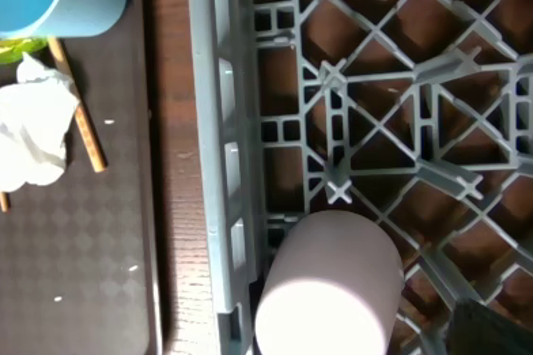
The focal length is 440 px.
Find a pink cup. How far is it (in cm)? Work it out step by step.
Position in the image: (328, 299)
Edges: (264, 284), (394, 321)
Apparent size = √((394 - 264)² + (321 - 284)²) = 135 px
Actual size ≈ 5.9 cm
Distance from the camera = focal length · actual size / apparent size = 440 · 5.9 / 135 = 19.2 cm
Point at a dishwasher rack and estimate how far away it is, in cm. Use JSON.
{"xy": [446, 109], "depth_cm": 24.9}
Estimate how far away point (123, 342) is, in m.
0.325
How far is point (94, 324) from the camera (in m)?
0.329
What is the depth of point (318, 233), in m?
0.224
